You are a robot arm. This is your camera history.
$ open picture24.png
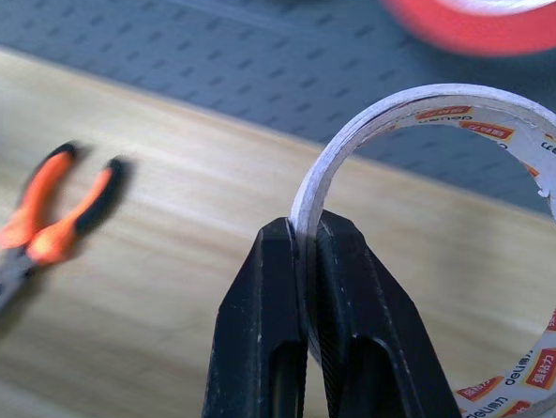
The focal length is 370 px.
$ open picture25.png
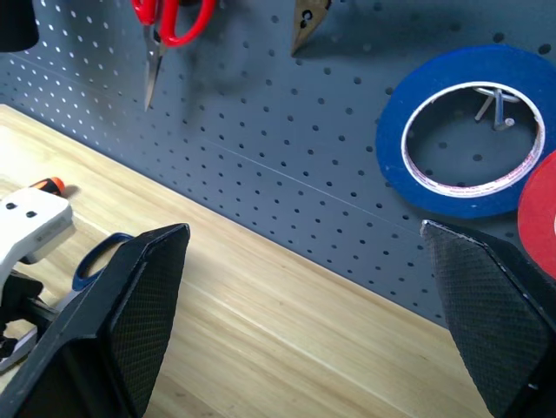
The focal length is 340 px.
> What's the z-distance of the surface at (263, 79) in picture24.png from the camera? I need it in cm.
29.7
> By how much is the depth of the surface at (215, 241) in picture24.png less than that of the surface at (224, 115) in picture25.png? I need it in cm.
5.7
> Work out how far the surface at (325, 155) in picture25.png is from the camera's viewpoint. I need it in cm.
29.7
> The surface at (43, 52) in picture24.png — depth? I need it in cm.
35.0
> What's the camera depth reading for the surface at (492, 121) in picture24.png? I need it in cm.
10.1
